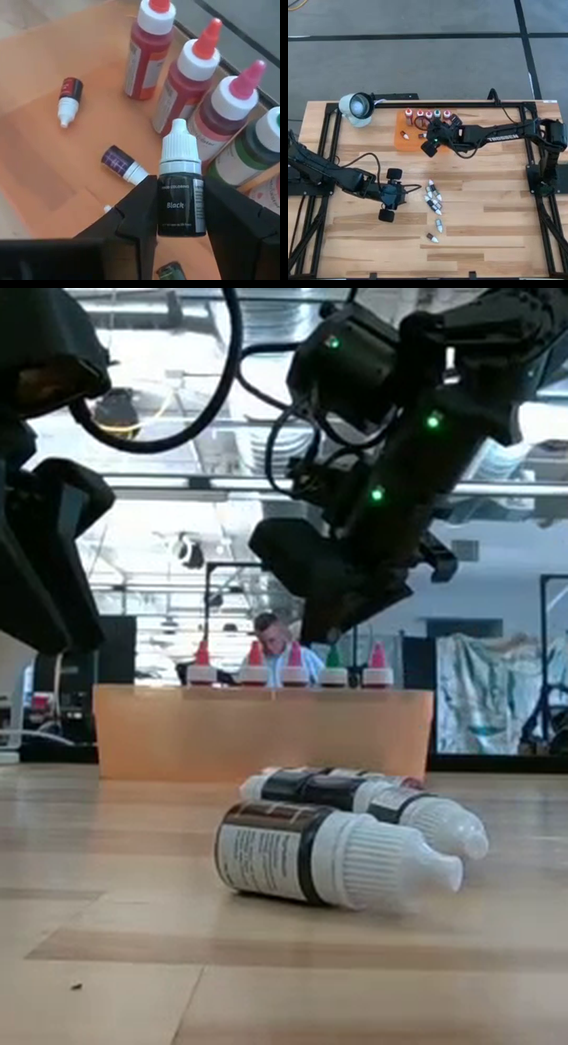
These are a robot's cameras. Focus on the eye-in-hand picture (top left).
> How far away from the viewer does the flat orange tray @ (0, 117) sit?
9.2 inches
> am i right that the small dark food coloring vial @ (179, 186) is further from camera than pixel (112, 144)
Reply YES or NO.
NO
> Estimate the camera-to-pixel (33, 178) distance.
8.3 inches
